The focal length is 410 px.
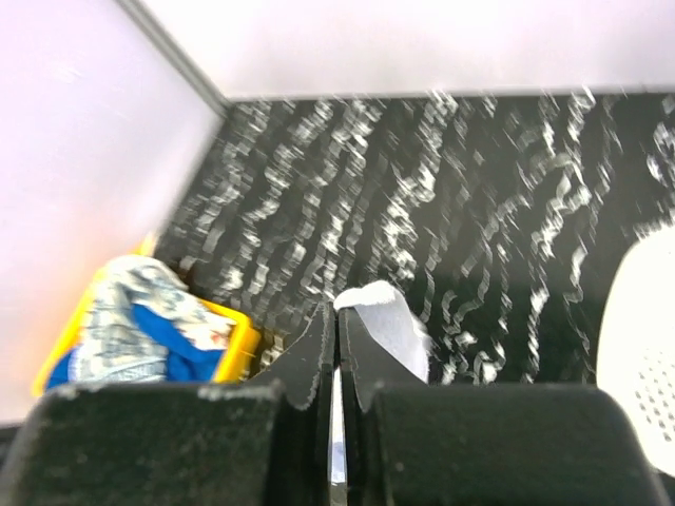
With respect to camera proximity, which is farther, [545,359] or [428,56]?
[428,56]

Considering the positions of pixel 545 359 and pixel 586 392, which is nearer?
pixel 586 392

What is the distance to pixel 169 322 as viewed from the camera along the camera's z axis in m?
0.642

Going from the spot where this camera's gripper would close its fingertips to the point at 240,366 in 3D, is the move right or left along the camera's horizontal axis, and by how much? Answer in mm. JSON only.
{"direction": "left", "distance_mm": 150}

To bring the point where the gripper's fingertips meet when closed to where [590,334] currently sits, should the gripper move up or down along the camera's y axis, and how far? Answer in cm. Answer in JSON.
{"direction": "down", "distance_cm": 7.2}

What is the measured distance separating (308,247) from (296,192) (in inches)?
4.87

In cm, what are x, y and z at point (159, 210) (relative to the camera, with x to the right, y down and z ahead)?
(-39.4, -10.2, 89.1)

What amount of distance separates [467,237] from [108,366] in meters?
0.558

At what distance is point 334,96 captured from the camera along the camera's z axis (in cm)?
83.4

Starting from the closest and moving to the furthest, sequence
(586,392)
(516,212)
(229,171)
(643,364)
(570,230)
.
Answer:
(586,392) → (643,364) → (570,230) → (516,212) → (229,171)

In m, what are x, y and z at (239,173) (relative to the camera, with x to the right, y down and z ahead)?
(-0.208, -0.172, 0.845)

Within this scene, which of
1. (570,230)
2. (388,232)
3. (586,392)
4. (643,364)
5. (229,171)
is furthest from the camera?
(229,171)

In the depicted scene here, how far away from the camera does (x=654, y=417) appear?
425 millimetres

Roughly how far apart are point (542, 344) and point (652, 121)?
0.352 metres

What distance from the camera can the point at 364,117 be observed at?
77.7 centimetres

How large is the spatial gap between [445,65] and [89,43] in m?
0.615

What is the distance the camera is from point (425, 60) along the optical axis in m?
0.674

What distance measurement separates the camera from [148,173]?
85.4 centimetres

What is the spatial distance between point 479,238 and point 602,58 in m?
0.301

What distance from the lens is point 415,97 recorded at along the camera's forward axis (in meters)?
0.751

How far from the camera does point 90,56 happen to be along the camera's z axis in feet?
2.355

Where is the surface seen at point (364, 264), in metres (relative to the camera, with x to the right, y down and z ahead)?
(0.035, 0.010, 0.641)

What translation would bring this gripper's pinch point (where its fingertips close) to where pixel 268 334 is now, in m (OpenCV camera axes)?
(-0.114, 0.103, 0.505)

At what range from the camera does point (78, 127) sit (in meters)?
0.724

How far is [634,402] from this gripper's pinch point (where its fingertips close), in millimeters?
448

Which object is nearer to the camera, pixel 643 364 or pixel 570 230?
pixel 643 364

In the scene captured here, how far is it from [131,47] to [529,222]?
775 millimetres
